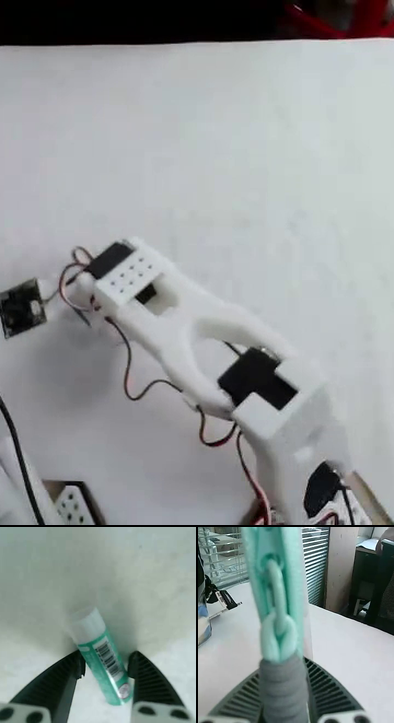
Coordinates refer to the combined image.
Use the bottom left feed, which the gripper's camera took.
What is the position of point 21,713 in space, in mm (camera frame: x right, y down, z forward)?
(-30, 34, 71)

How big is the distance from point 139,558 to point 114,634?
0.178 feet

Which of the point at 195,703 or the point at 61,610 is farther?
the point at 195,703

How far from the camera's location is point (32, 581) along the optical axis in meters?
0.12

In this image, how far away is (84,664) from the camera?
5.46 inches

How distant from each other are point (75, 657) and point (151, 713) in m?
0.07

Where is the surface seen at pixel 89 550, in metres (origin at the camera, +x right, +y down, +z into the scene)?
(-0.005, -0.045, 0.110)

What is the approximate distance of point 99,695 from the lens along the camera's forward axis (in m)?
0.16

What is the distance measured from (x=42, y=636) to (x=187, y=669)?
11.9 cm

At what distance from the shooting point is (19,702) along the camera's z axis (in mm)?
83

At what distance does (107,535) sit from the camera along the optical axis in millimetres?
107

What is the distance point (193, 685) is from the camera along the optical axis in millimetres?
161

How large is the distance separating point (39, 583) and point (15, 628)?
1.43 inches

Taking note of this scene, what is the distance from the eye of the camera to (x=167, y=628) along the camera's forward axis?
0.447ft

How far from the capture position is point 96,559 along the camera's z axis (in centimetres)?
11.2

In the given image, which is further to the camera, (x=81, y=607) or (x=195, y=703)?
(x=195, y=703)

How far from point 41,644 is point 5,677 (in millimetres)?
41

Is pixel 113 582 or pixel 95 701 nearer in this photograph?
pixel 113 582

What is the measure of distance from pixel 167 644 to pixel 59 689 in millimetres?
89

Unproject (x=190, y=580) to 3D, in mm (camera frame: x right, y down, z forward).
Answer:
(61, -29, 123)

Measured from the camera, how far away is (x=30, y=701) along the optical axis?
8.3 centimetres
